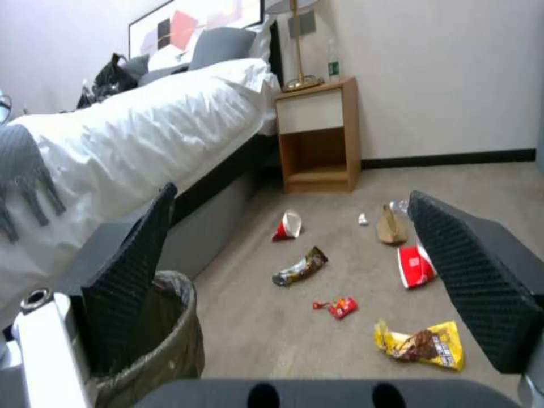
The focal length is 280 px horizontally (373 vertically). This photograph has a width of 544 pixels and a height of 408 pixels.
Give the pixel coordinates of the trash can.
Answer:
(170, 334)

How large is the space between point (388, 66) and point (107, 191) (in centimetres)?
139.5

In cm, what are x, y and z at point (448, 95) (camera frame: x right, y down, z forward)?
(89.3, -41.3, 140.2)

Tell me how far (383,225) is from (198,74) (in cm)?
91.1

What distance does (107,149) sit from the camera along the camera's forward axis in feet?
2.492

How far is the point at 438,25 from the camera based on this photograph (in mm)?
1337

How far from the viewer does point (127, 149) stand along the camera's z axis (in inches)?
31.82

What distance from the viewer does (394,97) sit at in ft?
4.952

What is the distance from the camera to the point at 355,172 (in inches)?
60.31

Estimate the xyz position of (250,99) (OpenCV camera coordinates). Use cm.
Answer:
(-10.4, -36.4, 129.6)

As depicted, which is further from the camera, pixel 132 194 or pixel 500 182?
pixel 500 182

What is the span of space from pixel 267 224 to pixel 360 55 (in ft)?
2.861

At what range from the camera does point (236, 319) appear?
85.6 cm

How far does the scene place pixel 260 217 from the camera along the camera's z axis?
4.680 ft

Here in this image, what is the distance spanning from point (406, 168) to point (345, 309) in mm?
1029

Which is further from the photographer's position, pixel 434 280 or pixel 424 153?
pixel 424 153

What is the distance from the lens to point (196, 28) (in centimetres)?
185.9

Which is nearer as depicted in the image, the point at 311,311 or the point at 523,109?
the point at 311,311
